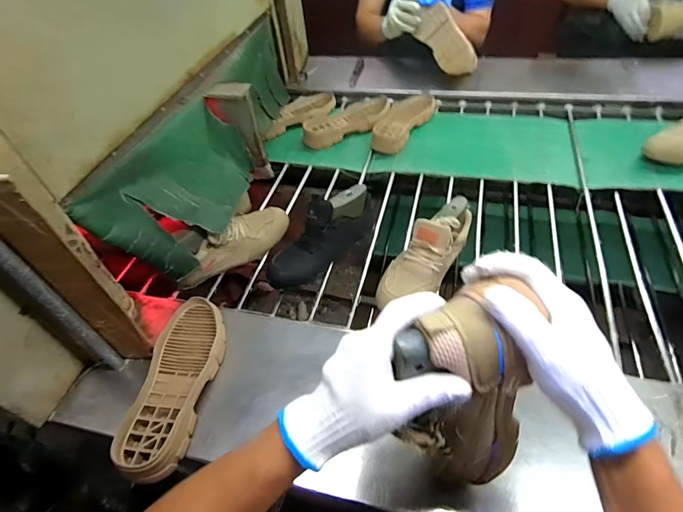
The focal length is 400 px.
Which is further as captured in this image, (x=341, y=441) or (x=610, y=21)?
(x=610, y=21)

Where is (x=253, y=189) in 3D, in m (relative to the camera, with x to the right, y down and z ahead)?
(-0.201, -0.151, 0.923)

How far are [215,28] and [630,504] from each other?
3.555ft

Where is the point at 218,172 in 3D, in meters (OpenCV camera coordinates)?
(-0.252, -0.171, 0.824)

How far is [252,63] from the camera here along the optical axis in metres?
1.006

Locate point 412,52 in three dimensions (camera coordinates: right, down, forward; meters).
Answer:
(0.249, -0.711, 1.408)

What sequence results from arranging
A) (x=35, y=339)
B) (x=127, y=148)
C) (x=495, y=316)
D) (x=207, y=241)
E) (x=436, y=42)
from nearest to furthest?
(x=495, y=316), (x=35, y=339), (x=127, y=148), (x=207, y=241), (x=436, y=42)

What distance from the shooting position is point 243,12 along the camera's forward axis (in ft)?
3.256

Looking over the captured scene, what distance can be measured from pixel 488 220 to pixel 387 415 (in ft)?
3.510

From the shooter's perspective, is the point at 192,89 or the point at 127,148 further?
the point at 192,89

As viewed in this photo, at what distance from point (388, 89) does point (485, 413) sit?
1018 mm

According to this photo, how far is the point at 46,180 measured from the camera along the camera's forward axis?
1.737 ft

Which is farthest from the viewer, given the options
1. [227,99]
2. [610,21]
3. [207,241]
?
[610,21]

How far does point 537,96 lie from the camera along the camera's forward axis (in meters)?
1.114

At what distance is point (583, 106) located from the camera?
1.077 metres

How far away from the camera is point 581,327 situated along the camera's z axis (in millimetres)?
331

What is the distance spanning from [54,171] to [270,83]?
27.51 inches

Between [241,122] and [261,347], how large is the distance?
0.489 meters

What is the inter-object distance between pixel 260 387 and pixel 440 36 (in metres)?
1.048

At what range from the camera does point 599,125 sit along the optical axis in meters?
1.014

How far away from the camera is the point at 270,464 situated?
33.3 cm

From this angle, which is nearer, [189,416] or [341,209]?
[189,416]

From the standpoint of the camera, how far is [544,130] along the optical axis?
3.404 ft
